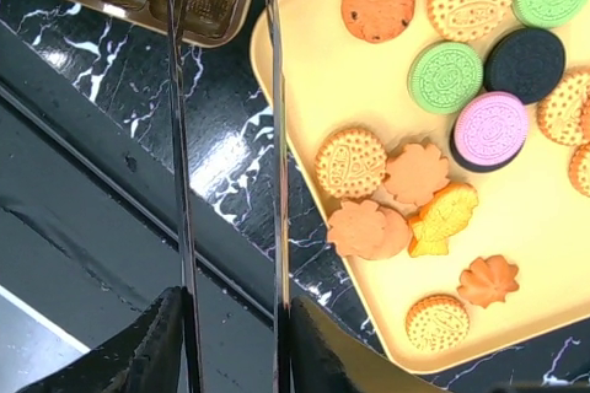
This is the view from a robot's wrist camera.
If the gripper is at the image centre, which way, left or right, must it move in the image to get away from the orange fish-like cookie near (446, 216)?
Options: left | right
left
Would shoving the yellow tray near (566, 238) leftward bring it closer to the middle of the picture?
Options: no | yes
yes
If I pad the canvas so the orange flower cookie near (489, 279) ends up centred, which side needs no padding, left or right?
Options: right | left
left
Suppose the image is a map with north at the top. Is the orange fish-like cookie near (446, 216) north of the orange flower cookie near (489, 279)?
Options: no | yes
yes
With the least rotation, the arm should get the yellow tray near (566, 238) off the edge of the image. Should the camera yaw right or left?
Options: left | right
left
